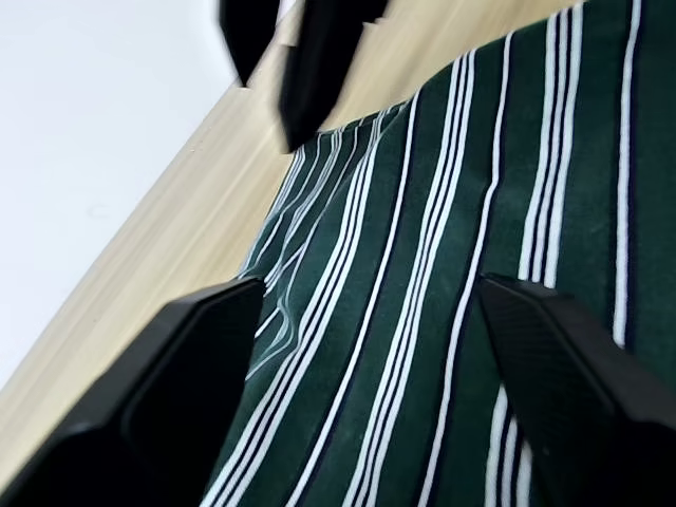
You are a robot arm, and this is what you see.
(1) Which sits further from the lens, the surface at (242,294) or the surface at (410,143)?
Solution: surface at (410,143)
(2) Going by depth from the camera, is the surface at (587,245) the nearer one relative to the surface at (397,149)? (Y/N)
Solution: Y
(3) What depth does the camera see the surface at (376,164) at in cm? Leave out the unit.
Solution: 17
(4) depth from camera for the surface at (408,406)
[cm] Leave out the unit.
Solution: 10
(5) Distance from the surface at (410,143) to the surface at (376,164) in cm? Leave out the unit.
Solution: 2
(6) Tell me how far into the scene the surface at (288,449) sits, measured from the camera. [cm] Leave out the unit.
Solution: 12
